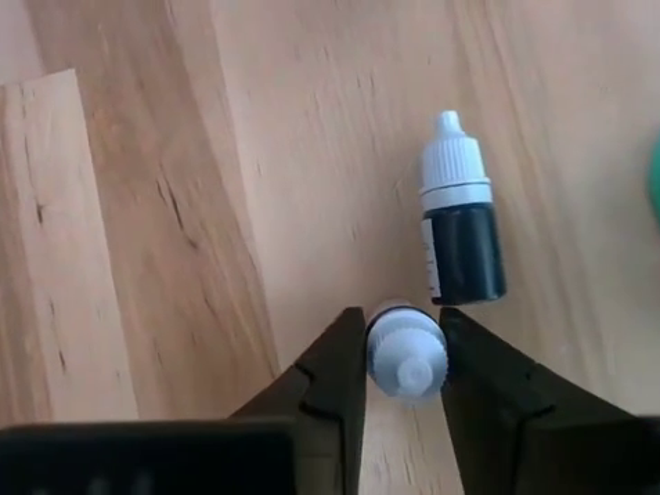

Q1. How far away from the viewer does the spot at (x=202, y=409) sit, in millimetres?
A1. Its depth is about 129 mm.

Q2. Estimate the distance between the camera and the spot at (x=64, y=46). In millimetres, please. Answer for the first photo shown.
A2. I'd say 138 mm.

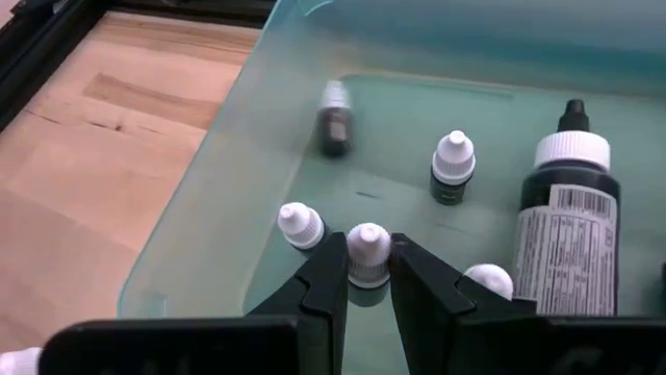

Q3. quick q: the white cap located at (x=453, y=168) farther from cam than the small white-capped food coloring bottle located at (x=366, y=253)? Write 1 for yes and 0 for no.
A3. 1

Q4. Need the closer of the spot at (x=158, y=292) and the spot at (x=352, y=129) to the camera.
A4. Closer: the spot at (x=158, y=292)

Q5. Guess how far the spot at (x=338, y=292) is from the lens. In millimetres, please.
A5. That's 70 mm.

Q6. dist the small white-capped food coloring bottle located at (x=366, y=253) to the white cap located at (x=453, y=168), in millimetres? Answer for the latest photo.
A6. 64 mm or so.

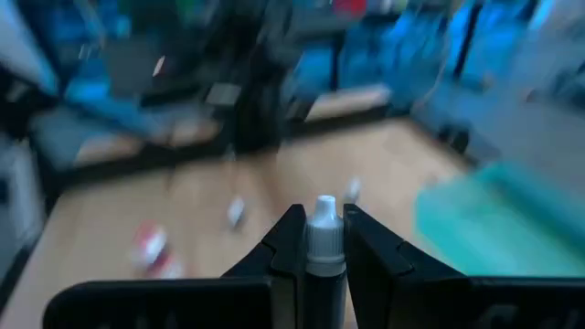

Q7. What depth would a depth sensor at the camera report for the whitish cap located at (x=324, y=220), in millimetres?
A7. Roughly 99 mm from the viewpoint.

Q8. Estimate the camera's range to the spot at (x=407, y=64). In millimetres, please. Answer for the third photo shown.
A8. Roughly 3290 mm from the viewpoint.

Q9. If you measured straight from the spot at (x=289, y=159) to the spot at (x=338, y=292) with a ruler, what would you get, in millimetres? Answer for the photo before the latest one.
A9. 142 mm or so.

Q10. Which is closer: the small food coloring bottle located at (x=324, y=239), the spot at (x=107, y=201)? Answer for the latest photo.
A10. I'd say the small food coloring bottle located at (x=324, y=239).

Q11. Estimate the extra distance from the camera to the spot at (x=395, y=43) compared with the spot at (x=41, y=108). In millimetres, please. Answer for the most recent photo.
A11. The spot at (x=395, y=43) is 2948 mm farther back.

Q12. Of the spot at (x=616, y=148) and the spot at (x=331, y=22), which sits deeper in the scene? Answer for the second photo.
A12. I'd go with the spot at (x=331, y=22).

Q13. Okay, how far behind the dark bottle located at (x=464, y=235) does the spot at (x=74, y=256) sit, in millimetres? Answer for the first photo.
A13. Roughly 33 mm farther from the camera.

